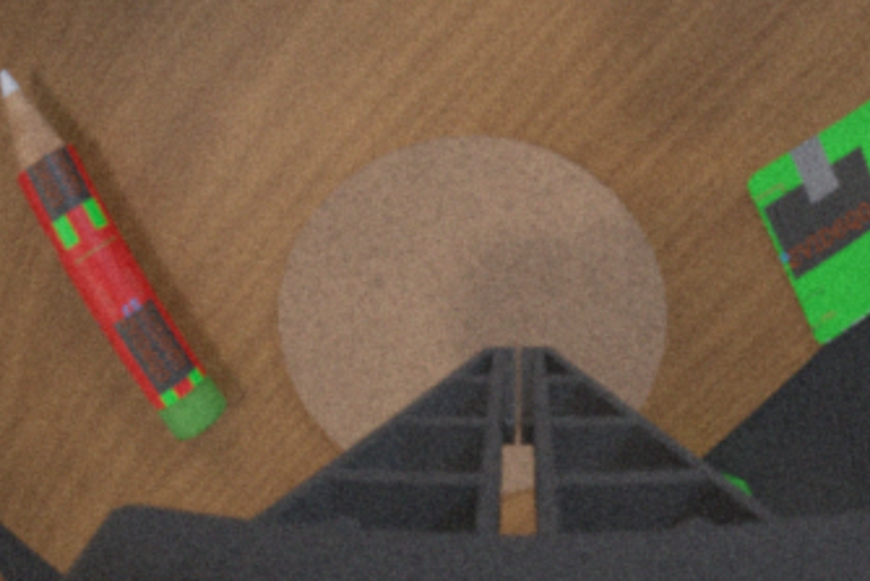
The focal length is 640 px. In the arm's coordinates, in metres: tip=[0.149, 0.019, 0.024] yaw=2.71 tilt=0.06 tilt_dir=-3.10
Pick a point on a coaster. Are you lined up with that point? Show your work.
Coaster: pixel (464, 282)
Spot straight below the gripper: (512, 312)
Error right in the picture ≈ -0.011 m
Error up in the picture ≈ 0.008 m
Picture right, in the arm's axes = (cos(yaw), sin(yaw)) = (cos(2.71), sin(2.71)) = (-0.908, 0.418)
Picture up, in the arm's axes = (-sin(yaw), cos(yaw)) = (-0.418, -0.908)
Move = error right × picture right + error up × picture up = -0.011 × (-0.908, 0.418) + 0.008 × (-0.418, -0.908) = (0.007, -0.012) m
Goal = tip + move = (0.149, 0.019) + (0.007, -0.012) = (0.156, 0.007) m
Length of the move = √(0.007² + (-0.012)²) = 0.014 m
Lined up (within 0.02 m)? 0.014 < 0.02, so yes
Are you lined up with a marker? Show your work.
Marker: pixel (108, 272)
Spot straight below the gripper: (512, 312)
Error right in the picture ≈ -0.097 m
Error up in the picture ≈ 0.016 m
Picture right, in the arm's axes = (cos(yaw), sin(yaw)) = (cos(2.71), sin(2.71)) = (-0.908, 0.418)
Picture up, in the arm's axes = (-sin(yaw), cos(yaw)) = (-0.418, -0.908)
Move = error right × picture right + error up × picture up = -0.097 × (-0.908, 0.418) + 0.016 × (-0.418, -0.908) = (0.081, -0.055) m
Goal = tip + move = (0.149, 0.019) + (0.081, -0.055) = (0.230, -0.036) m
Length of the move = √(0.081² + (-0.055)²) = 0.098 m
Lined up (within 0.02 m)? 0.098 ≥ 0.02, so no
